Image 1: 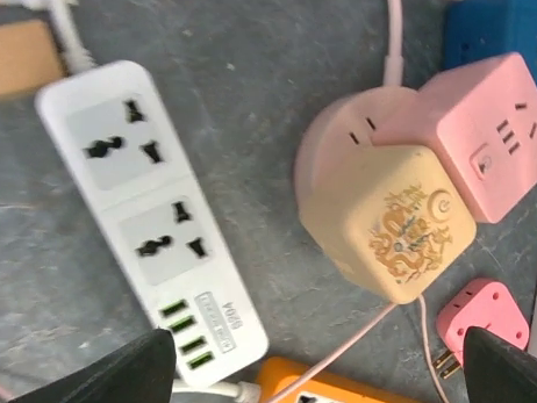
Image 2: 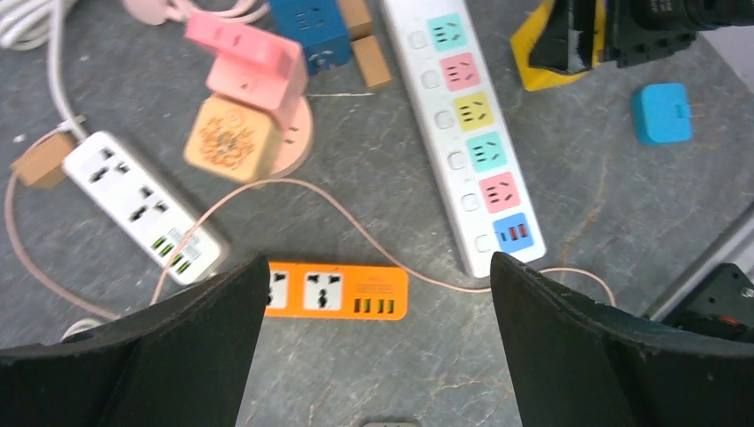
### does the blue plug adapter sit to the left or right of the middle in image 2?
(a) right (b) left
a

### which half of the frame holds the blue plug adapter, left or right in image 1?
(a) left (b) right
b

